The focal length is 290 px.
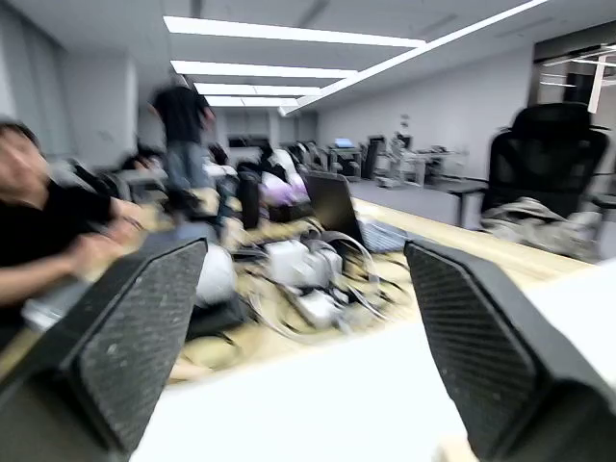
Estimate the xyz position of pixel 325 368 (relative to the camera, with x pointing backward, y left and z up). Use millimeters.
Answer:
(-408, -28, -182)

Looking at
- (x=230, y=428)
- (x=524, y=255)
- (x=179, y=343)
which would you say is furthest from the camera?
(x=524, y=255)

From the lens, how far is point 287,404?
35.2cm

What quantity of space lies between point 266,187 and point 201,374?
0.889 meters

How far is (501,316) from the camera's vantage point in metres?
0.056

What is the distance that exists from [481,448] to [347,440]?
300mm

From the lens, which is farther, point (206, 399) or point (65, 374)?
point (206, 399)

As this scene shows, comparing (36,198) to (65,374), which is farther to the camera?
(36,198)

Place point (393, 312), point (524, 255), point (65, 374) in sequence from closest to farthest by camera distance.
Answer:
point (65, 374) < point (393, 312) < point (524, 255)

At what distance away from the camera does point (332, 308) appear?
0.509m

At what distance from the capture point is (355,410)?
34.4 centimetres

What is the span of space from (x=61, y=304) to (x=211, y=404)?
308mm

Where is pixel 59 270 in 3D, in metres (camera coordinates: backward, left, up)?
(-0.770, 0.650, -0.087)

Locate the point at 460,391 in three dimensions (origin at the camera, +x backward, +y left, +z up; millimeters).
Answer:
(-68, -36, -36)

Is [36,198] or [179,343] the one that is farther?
[36,198]

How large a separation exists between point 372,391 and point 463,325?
1.155 ft

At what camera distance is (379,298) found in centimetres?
56.8

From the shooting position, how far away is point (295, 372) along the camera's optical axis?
0.399 m

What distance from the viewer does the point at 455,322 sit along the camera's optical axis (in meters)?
0.069

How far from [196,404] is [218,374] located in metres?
0.054

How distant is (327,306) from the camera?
0.515 m

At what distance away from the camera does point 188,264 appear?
8.6cm

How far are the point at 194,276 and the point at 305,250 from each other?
1.648 feet
